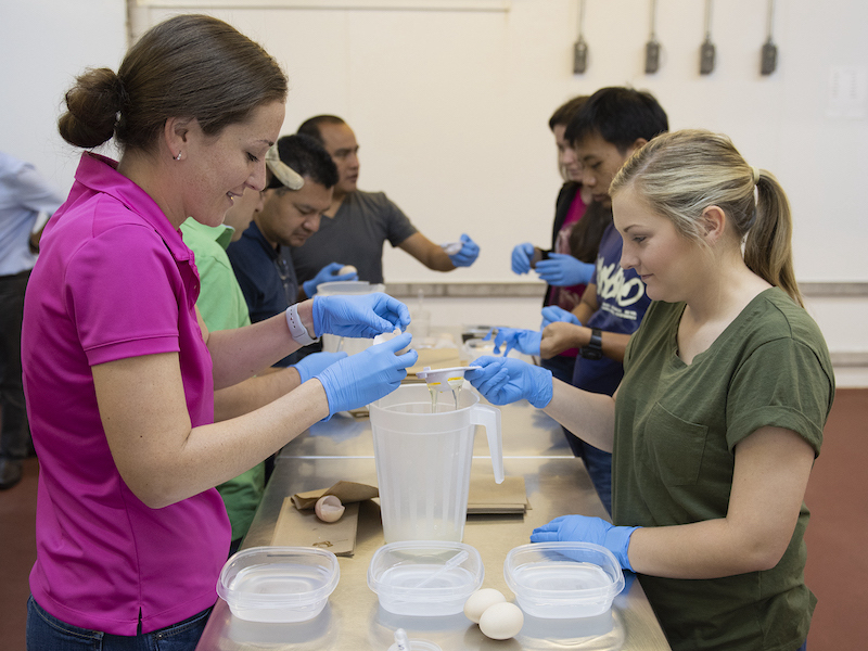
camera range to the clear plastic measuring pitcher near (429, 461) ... 1.4 m
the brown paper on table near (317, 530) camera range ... 1.6 m
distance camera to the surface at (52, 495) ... 1.4 m
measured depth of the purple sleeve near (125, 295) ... 1.2 m
